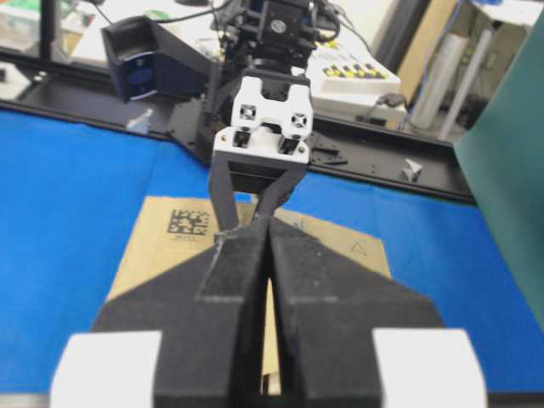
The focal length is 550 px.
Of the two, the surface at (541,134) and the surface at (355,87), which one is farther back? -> The surface at (355,87) is deeper.
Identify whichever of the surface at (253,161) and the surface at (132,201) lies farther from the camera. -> The surface at (132,201) sits farther back.
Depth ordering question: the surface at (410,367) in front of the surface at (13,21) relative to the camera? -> Yes
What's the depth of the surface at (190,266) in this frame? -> Its depth is about 11.7 cm.
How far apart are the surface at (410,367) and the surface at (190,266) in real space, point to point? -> Approximately 5.4 cm.
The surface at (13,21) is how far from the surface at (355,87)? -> They're about 196.8 cm apart.
